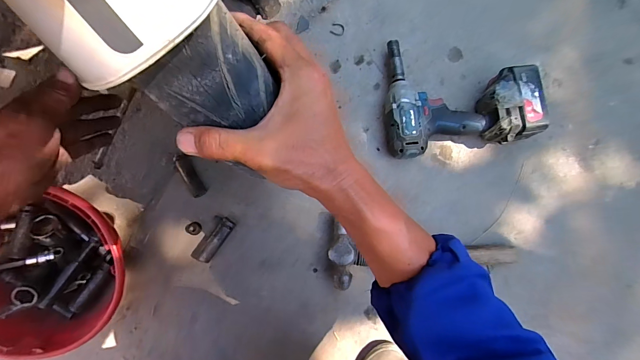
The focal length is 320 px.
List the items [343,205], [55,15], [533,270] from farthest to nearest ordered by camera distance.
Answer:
[533,270], [343,205], [55,15]

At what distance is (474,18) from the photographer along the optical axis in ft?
1.928

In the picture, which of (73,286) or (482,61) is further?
(482,61)

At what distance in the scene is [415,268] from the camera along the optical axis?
10.07 inches

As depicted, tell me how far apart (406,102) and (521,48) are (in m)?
0.255

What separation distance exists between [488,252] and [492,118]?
0.691 feet

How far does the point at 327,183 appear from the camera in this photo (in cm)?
24.4

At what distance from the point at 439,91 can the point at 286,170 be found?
0.438 meters

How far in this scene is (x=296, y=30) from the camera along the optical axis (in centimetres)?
58.6

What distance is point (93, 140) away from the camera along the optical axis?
37.9 centimetres

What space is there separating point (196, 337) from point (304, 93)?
0.473 metres

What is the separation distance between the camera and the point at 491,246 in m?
0.514

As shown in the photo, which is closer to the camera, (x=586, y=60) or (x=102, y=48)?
(x=102, y=48)

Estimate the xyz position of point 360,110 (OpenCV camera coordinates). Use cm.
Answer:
(7.3, -12.4, 57.1)

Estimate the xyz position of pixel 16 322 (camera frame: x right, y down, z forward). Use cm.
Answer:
(-42.2, 19.8, 44.2)

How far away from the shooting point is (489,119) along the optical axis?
19.81 inches

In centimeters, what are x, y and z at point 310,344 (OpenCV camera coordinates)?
(-1.5, 26.9, 51.8)

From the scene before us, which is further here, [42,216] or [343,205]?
[42,216]

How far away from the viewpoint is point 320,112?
22.9cm

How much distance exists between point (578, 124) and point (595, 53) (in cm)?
12.9

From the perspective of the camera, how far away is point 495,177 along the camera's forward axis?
54.2 cm

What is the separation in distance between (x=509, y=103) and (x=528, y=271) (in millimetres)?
286

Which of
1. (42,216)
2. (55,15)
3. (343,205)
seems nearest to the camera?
(55,15)
